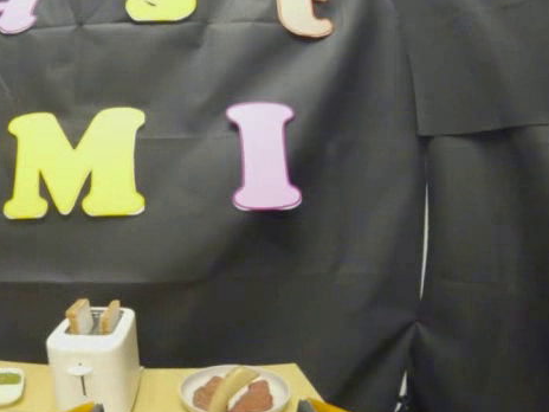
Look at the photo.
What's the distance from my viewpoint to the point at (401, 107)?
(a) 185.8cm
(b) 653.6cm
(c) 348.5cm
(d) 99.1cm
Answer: (d) 99.1cm
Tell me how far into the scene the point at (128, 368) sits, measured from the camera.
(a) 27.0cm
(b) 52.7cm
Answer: (b) 52.7cm
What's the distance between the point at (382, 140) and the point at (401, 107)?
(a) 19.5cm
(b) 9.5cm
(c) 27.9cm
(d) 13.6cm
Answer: (d) 13.6cm
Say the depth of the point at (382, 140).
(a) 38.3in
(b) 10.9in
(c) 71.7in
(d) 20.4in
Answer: (a) 38.3in
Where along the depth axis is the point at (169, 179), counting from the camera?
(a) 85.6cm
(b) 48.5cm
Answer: (a) 85.6cm
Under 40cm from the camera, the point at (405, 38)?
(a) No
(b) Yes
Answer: (a) No
